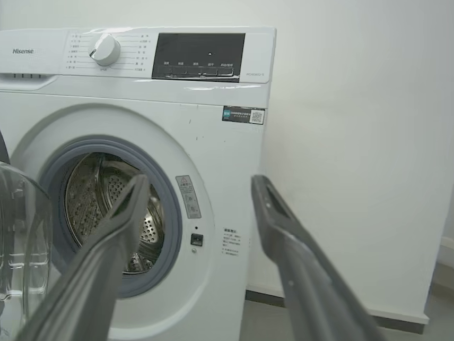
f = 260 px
distance from camera to the white washing machine at (119, 102) - 47.8cm
the white dial at (105, 49) depth (from camera) - 46.4cm
the white dial at (105, 49) - width - 5.1cm
